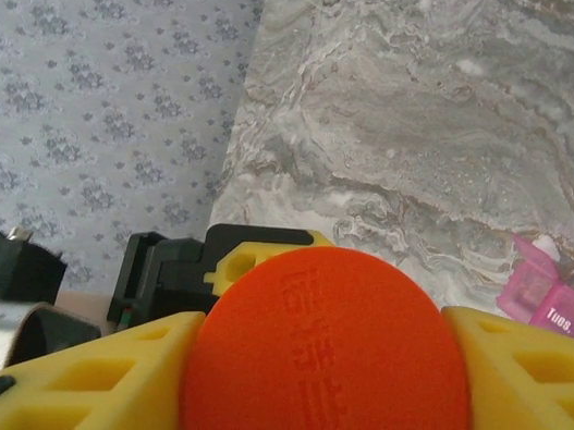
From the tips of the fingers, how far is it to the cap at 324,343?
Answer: 1.6 cm.
